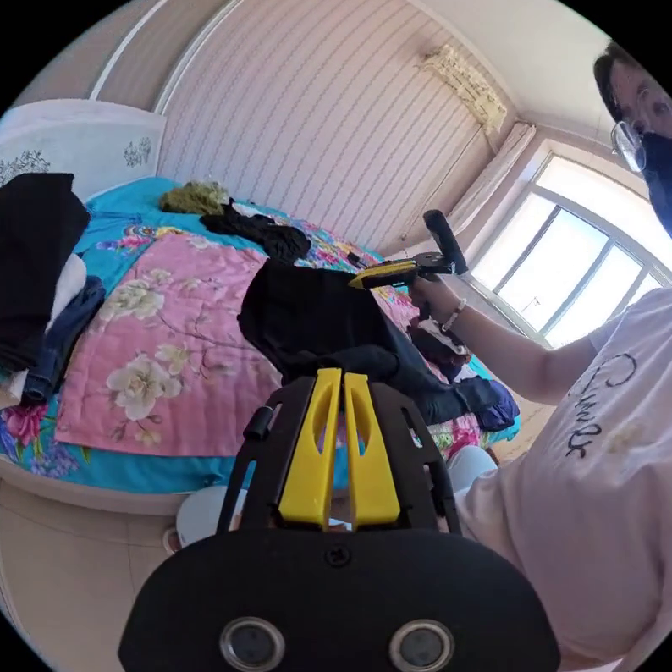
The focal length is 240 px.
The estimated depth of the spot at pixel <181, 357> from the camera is 0.4 meters.
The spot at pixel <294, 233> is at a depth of 1.3 meters.
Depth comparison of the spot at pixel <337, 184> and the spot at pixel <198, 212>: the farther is the spot at pixel <337, 184>.
